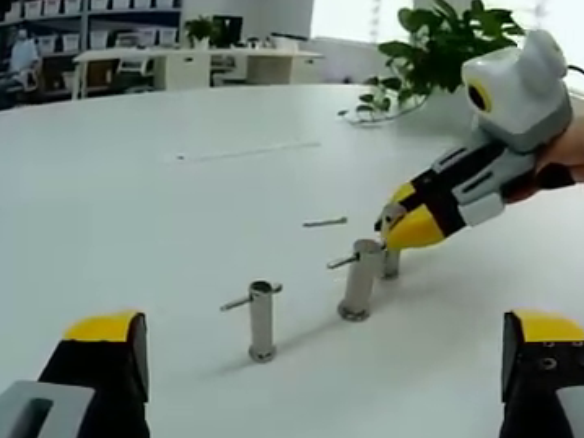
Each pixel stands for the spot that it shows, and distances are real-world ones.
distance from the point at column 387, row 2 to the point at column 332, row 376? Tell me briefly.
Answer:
About 3548 mm apart.
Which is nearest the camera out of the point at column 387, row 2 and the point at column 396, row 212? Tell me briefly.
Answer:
The point at column 396, row 212 is the nearer one.
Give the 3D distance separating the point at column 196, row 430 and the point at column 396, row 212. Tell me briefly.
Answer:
roughly 214 mm
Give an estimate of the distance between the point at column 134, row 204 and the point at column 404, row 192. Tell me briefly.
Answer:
It comes to 300 mm.
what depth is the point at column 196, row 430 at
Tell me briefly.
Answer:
168 mm.
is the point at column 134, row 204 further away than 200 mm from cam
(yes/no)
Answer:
yes
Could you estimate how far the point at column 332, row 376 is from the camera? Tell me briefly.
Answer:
It's about 211 mm away.
